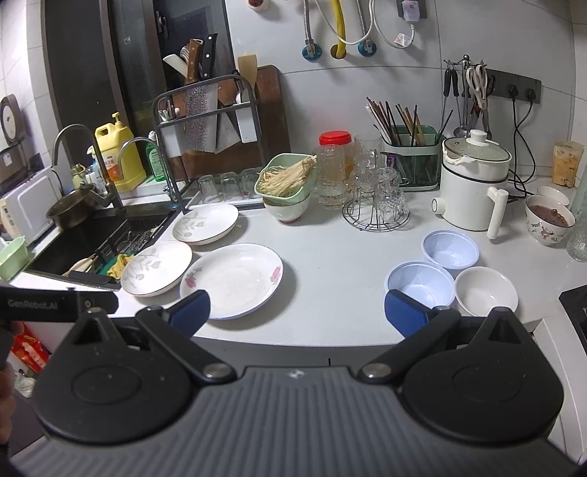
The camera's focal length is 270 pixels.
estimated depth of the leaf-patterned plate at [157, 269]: 575 millimeters
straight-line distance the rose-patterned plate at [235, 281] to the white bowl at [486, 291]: 465 millimeters
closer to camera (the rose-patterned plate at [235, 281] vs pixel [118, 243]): the rose-patterned plate at [235, 281]
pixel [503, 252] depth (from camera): 461 millimeters
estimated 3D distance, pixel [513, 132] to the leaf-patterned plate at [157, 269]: 1136 millimeters
